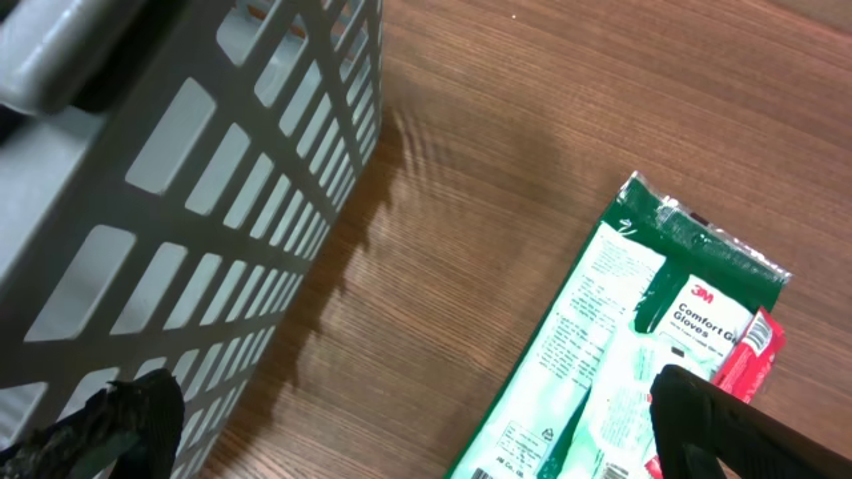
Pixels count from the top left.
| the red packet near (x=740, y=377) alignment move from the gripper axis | 21.2 centimeters right and 13.8 centimeters down. |
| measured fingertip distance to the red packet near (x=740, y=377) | 29.4 centimeters. |
